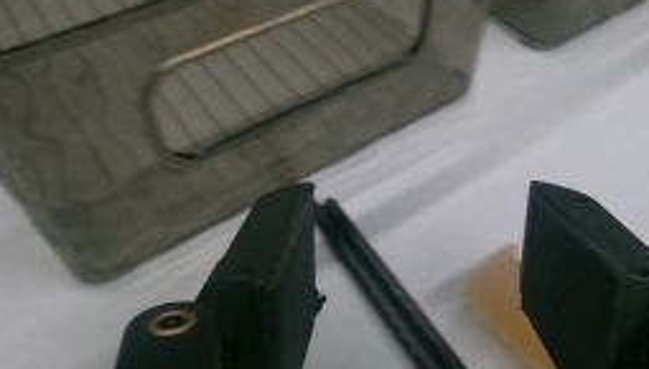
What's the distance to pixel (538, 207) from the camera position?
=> Looks like 9.2 centimeters.
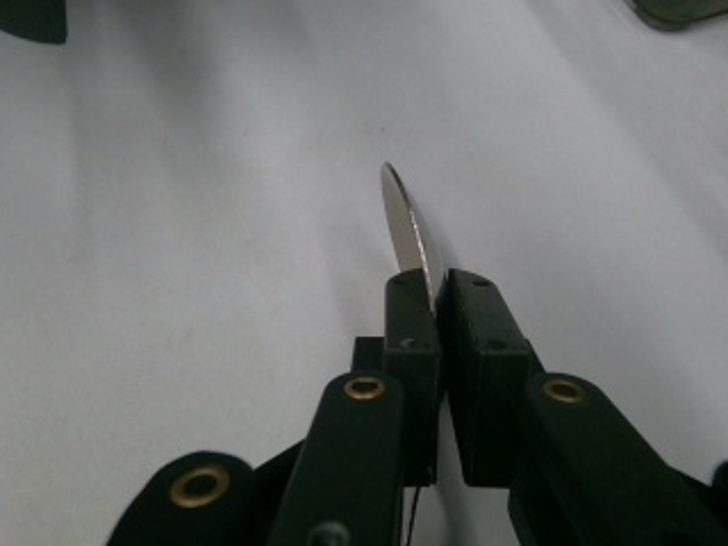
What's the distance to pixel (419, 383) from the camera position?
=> Looks like 7.0 centimeters.
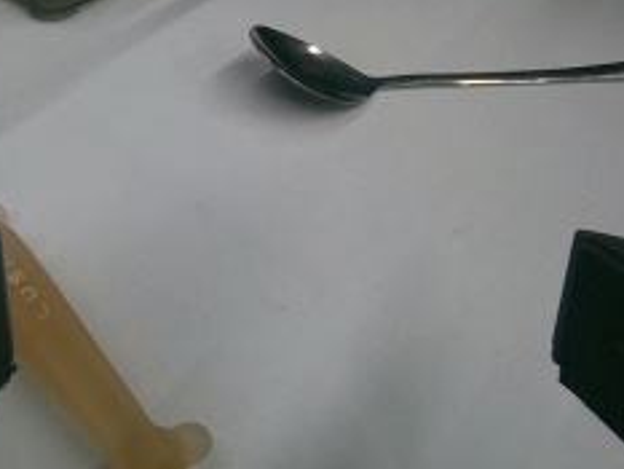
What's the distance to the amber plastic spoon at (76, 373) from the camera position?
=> Looks like 12.0 centimeters.
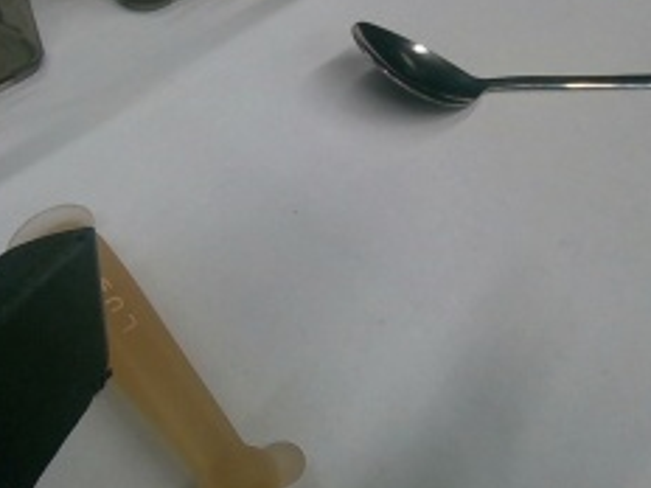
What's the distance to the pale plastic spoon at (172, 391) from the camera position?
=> Looks like 12.6 centimeters.
